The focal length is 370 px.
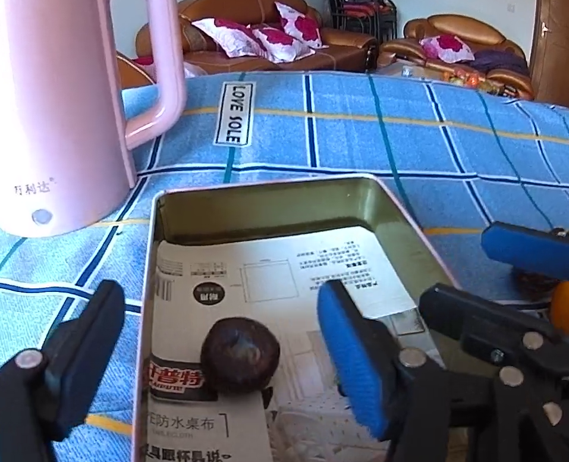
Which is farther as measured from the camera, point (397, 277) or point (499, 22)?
point (499, 22)

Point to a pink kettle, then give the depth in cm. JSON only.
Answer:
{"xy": [51, 83], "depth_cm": 19.2}

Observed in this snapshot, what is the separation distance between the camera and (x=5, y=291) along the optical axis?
0.607ft

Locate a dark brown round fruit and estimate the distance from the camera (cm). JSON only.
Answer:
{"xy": [238, 354], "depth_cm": 15.6}

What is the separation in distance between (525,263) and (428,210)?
0.156 m

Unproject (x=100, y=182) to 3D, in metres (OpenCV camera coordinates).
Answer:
(-0.141, -0.036, 0.253)

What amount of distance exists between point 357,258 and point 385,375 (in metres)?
0.164

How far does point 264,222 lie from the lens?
0.248 meters

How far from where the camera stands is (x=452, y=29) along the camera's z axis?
3008mm

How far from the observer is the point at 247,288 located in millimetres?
218

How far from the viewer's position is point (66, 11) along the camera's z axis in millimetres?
174

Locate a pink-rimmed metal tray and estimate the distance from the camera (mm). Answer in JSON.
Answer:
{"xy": [266, 196], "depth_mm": 237}

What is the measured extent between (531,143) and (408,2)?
13.262 ft

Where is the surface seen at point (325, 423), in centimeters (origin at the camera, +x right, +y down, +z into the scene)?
(2.2, 9.0, 15.3)

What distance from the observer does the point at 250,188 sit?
0.231 m

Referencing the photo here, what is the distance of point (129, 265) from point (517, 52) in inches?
157.06

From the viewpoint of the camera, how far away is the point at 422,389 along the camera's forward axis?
0.073 metres

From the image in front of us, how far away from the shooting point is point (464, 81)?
173.9cm

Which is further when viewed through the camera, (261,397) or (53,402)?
(261,397)

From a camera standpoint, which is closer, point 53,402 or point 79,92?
point 53,402
